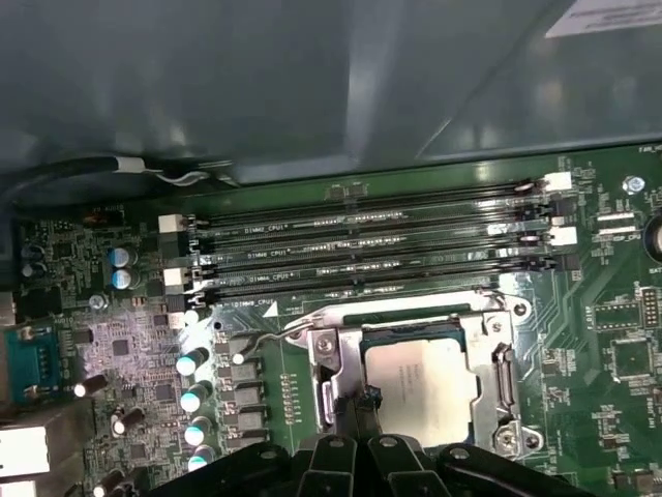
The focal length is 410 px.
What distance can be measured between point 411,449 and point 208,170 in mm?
119

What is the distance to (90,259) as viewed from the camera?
17.6 cm

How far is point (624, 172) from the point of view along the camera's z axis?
6.71 inches

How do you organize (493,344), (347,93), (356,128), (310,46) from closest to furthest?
(310,46) < (347,93) < (356,128) < (493,344)

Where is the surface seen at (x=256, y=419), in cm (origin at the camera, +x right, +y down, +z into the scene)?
(-3.0, 6.8, 16.8)

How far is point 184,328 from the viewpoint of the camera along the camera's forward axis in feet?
0.574

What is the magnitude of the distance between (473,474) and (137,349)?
14.2 centimetres

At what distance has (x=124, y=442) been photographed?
6.95 inches

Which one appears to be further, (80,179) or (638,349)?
(638,349)

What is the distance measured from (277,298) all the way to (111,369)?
0.259 feet

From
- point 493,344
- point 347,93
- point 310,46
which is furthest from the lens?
point 493,344

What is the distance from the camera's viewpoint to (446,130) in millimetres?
128

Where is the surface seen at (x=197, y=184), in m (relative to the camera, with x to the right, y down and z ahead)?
(-0.055, -0.029, 0.170)

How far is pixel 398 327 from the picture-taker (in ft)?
0.551

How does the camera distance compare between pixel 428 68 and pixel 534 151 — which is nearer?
pixel 428 68

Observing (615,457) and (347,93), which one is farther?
(615,457)

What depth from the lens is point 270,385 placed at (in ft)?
0.573

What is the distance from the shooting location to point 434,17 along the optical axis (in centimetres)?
6.2

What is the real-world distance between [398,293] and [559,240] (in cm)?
6.5

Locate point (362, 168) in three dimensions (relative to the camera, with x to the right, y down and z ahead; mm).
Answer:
(13, -35, 168)

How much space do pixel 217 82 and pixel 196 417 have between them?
0.471 ft

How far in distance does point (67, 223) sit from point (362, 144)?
0.132 m

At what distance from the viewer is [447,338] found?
166mm
